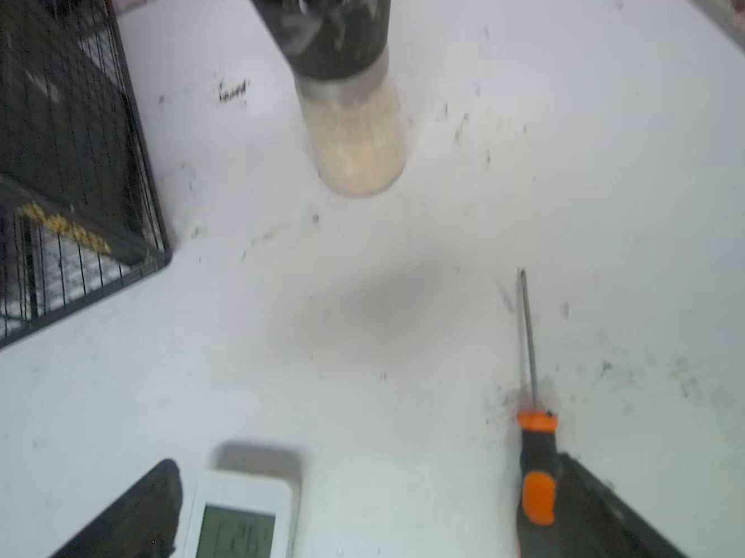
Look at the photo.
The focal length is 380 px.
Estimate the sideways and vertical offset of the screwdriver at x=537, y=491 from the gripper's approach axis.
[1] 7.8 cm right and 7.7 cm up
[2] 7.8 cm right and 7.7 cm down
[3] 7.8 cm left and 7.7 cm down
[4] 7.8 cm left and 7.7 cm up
2
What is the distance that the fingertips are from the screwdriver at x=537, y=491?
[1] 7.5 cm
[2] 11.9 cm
2
